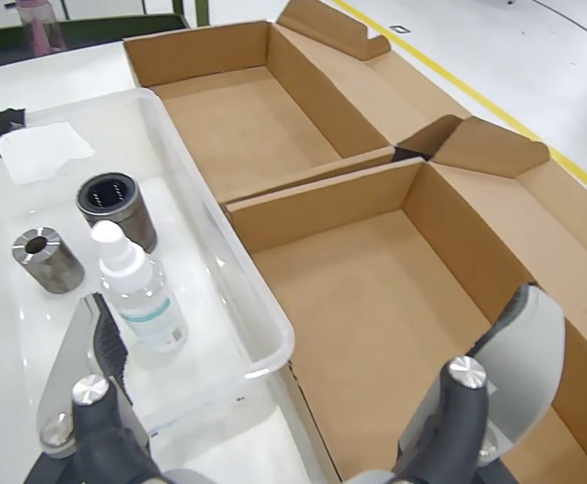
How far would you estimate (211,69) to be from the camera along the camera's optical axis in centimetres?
53.4

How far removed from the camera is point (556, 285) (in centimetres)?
28.3

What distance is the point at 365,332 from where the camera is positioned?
0.306 metres

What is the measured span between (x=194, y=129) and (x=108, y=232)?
12.15 inches

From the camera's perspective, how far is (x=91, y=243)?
13.59 inches

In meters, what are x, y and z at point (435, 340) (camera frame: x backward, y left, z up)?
(-0.306, -0.131, -0.091)

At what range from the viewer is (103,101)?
12.83 inches

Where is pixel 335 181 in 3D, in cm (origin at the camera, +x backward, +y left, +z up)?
(-32.5, -3.8, 5.6)

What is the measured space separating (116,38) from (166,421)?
3.736ft

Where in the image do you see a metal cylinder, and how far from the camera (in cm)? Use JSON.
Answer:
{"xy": [47, 261], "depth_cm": 27.7}

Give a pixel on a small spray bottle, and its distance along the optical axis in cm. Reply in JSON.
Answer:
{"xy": [142, 289], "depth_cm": 21.1}

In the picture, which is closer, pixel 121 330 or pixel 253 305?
pixel 253 305

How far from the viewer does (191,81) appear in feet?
1.722

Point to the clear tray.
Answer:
(222, 223)

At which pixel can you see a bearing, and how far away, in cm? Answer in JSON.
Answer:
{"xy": [116, 210], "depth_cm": 28.3}

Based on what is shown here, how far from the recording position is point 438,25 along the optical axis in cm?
245.2

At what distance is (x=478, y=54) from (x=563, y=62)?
29.38 inches

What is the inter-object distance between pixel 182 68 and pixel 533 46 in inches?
118.96

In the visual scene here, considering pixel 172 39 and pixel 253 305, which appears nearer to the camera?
pixel 253 305

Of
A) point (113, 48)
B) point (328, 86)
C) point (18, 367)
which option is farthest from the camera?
point (113, 48)

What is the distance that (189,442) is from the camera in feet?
0.804
